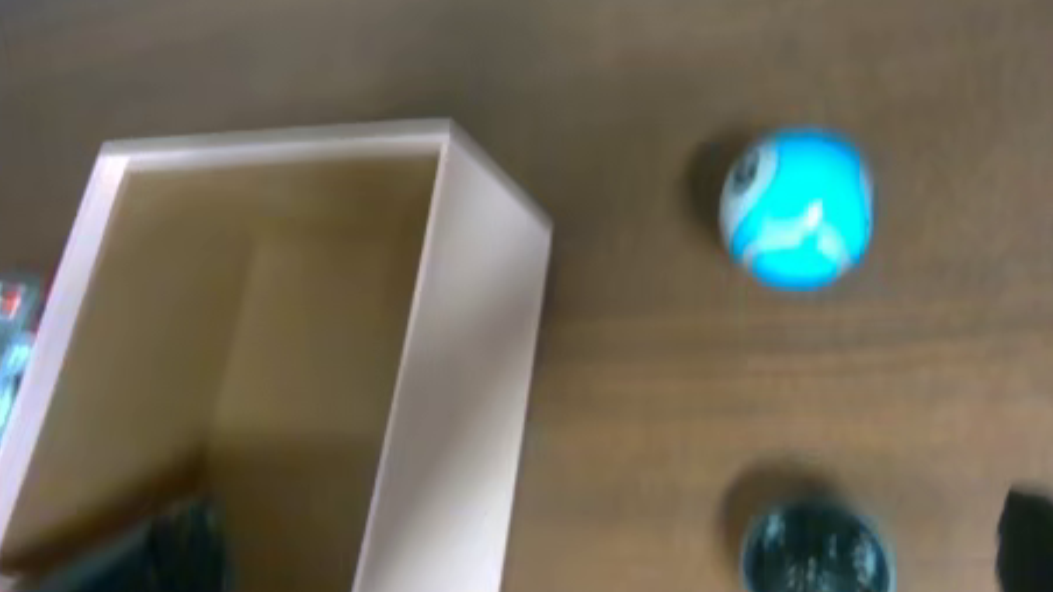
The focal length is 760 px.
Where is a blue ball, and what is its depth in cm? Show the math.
Location: (797, 192)
Endpoints: (795, 129), (795, 290)
Span in pixels = 290 - 129 = 161 px
True span: about 6.2 cm
Depth = focal length * true span / span in pixels = 760 * 6.2 / 161 = 29.3 cm
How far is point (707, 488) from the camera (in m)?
0.308
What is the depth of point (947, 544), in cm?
27.3
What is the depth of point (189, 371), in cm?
39.2
